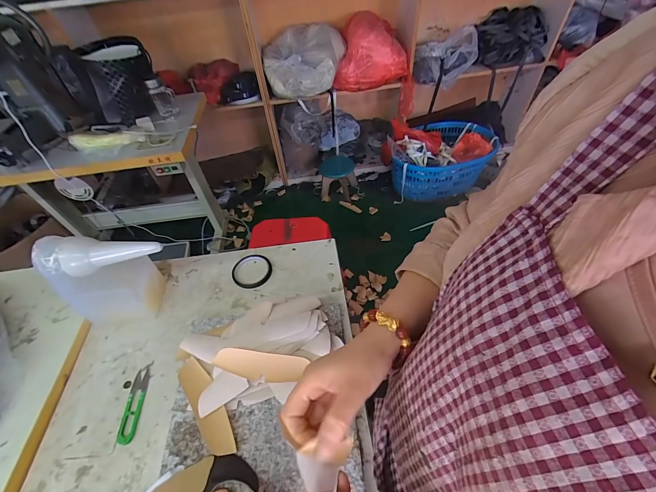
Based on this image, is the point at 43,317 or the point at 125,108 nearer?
the point at 43,317

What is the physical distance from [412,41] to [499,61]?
57.6cm

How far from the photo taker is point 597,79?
186mm

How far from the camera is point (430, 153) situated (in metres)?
1.729

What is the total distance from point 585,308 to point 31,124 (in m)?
1.702

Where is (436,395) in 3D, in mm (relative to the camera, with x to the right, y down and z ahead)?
(78, 107, 209)

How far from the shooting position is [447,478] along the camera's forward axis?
205 mm

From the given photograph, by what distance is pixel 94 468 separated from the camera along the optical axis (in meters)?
0.465

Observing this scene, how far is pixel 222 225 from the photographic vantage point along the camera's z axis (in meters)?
1.688

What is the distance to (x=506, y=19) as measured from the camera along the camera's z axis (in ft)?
6.229

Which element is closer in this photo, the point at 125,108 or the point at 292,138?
the point at 125,108

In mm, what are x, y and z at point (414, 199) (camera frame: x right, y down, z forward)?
(533, -286, 1815)

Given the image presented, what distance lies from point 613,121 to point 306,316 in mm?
472

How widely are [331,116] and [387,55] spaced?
0.460 meters

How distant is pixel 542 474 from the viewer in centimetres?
13.5

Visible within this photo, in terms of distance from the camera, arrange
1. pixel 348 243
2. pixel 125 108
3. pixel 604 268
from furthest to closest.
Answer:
pixel 348 243
pixel 125 108
pixel 604 268

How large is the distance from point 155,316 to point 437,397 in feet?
2.025

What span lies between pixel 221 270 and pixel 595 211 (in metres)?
0.672

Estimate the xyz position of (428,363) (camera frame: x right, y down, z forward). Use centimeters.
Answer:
(7.7, 9.0, 22.5)

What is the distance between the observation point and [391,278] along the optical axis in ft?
4.791

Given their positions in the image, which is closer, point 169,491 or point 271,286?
point 169,491

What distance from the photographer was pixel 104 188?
1.435 metres

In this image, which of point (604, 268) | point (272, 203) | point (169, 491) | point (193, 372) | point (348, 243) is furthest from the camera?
point (272, 203)
